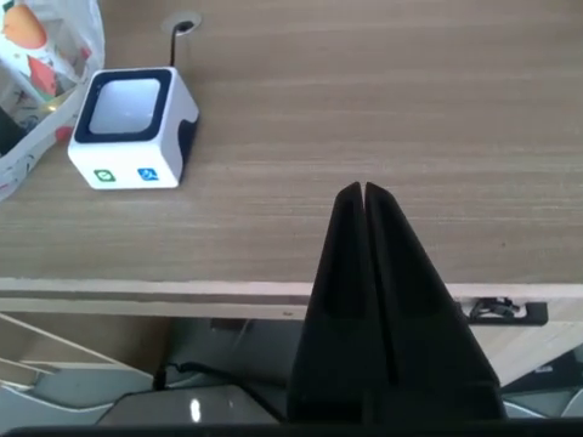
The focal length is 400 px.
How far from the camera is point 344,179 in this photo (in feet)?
1.332

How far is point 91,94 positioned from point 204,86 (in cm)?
13.8

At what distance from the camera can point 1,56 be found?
45.5 centimetres

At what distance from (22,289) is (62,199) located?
0.321 feet

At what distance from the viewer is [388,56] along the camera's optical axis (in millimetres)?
505

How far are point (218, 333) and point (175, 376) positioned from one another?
147mm

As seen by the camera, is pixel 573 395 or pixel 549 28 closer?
pixel 549 28

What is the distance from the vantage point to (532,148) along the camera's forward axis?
39.9 centimetres

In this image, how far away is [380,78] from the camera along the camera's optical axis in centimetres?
48.3

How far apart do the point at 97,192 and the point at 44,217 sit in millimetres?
57

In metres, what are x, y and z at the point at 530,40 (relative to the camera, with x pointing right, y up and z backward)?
(0.316, 0.236, -0.490)

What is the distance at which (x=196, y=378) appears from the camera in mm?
1037

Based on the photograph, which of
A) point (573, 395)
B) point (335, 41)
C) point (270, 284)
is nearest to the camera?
point (270, 284)

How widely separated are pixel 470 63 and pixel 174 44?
40.6 cm

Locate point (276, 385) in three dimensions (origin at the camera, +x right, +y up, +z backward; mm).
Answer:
(-35, -417, -990)

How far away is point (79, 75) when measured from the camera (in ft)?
1.789

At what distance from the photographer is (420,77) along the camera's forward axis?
1.562 ft

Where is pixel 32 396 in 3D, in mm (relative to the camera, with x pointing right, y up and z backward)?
(-670, -463, -1082)

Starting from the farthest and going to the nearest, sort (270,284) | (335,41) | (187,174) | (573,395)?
(573,395), (335,41), (187,174), (270,284)

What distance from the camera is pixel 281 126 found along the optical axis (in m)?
0.458

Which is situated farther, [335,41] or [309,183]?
[335,41]

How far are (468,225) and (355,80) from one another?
235 mm
